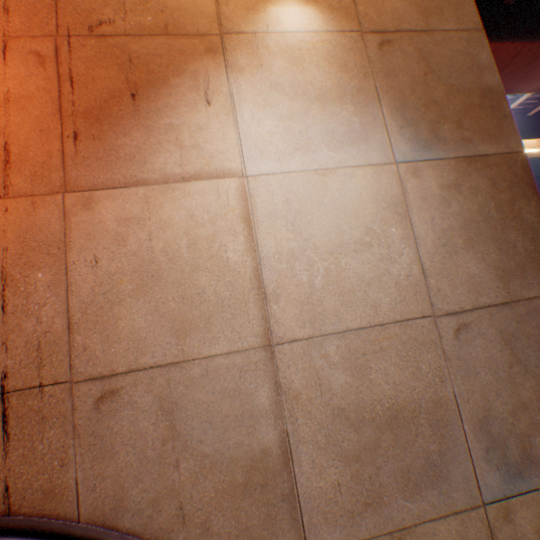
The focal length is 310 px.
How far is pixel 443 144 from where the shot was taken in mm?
3145

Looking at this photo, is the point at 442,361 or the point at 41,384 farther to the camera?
the point at 442,361

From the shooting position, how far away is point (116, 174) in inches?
100

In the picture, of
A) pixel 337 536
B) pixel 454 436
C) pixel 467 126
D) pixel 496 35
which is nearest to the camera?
pixel 337 536

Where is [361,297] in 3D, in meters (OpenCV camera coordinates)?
(0.80, 0.24, 2.73)

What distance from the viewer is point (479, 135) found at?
10.6 ft

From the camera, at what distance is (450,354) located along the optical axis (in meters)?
2.79

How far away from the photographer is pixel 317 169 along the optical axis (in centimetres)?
287

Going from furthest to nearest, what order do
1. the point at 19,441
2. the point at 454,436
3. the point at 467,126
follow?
1. the point at 467,126
2. the point at 454,436
3. the point at 19,441

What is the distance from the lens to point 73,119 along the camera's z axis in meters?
2.56

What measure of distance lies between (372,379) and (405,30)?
3656 millimetres

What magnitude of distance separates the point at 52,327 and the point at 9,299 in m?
0.39

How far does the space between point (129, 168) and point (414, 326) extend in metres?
2.84

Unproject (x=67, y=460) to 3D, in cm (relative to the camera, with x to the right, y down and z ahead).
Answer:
(-143, 134, 218)

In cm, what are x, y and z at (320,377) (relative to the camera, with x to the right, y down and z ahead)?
(41, 87, 256)

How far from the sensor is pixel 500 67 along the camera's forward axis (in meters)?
9.29

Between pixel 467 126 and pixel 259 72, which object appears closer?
pixel 259 72

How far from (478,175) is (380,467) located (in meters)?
2.88

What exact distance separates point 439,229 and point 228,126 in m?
2.22

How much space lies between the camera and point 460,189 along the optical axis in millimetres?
3088

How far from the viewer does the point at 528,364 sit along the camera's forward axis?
2.90 meters

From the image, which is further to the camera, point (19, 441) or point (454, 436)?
point (454, 436)

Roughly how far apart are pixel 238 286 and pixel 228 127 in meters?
1.48
